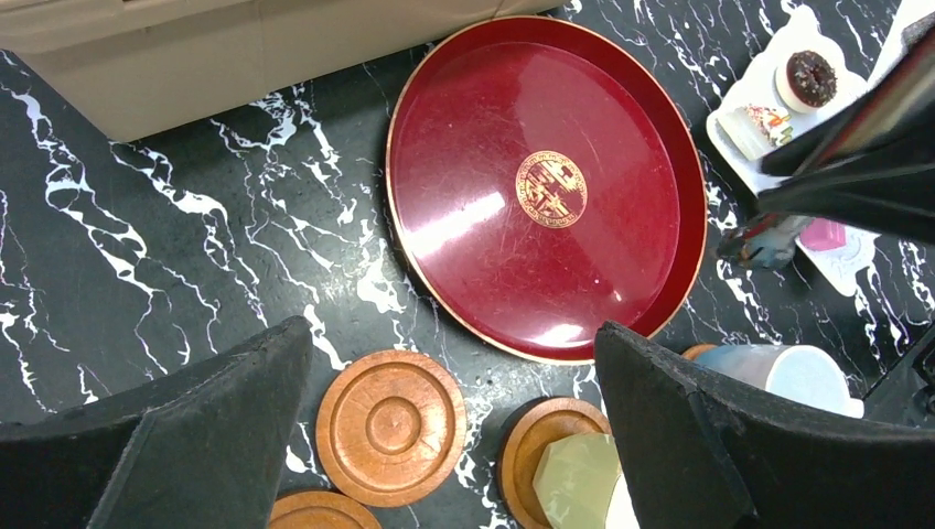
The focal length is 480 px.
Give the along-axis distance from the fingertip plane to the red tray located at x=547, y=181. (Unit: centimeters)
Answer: 24.6
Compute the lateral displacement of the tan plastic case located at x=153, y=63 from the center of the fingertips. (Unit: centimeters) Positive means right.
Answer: -15.7
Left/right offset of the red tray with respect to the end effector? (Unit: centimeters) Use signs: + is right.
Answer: 8.0
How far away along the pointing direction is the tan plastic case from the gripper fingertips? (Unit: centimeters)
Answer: 15.8
